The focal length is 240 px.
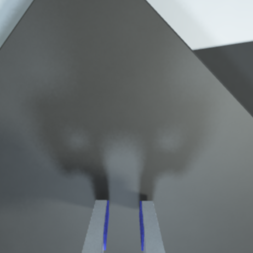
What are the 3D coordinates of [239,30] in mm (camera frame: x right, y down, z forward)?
(68, -57, 148)

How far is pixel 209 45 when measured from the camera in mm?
151

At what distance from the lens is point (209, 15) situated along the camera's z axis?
14.5 cm

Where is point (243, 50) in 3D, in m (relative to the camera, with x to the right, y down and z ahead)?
(0.072, -0.046, 0.151)

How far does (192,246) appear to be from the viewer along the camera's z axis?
158 mm

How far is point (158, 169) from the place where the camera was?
0.447 ft

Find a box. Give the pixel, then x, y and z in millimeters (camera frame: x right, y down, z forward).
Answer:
(113,140), at (-7, 7, 129)

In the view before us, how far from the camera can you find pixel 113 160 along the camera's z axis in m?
0.134

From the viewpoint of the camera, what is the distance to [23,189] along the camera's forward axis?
0.461ft

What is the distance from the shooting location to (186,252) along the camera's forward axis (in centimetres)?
16.0

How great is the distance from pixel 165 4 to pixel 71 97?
3.09 inches

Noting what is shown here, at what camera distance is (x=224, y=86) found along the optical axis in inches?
4.69
